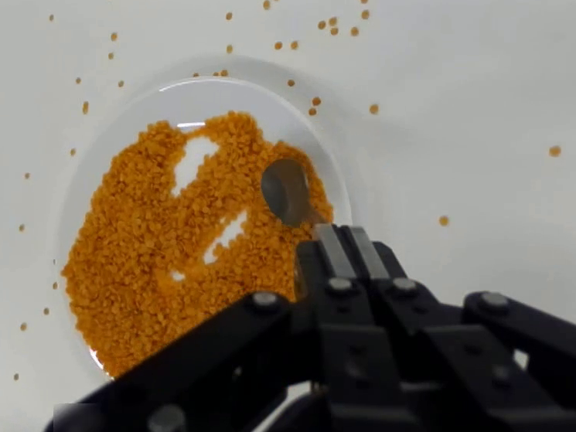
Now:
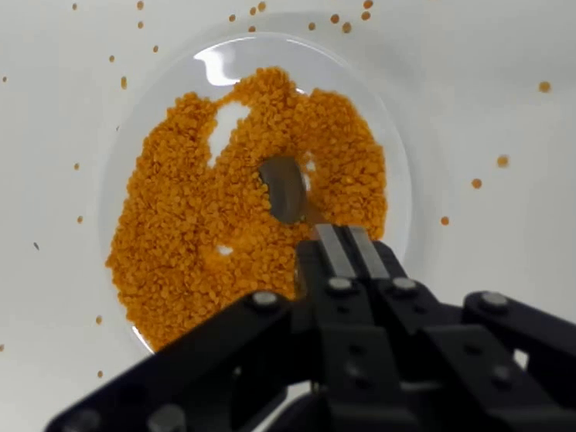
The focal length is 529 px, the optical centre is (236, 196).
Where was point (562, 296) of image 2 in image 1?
hidden
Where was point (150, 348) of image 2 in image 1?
[96, 359]
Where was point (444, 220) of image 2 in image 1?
hidden
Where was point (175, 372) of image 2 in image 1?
on the gripper
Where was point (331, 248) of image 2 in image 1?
on the gripper
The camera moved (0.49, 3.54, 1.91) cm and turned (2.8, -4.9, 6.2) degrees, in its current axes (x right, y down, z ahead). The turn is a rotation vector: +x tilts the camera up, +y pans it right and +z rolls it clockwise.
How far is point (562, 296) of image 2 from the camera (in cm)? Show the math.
In image 1: hidden, so can't triangulate
Depth by eye ≈ 21.6 cm
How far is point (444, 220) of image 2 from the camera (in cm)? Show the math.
In image 1: hidden, so can't triangulate
Depth by eye ≈ 24.3 cm
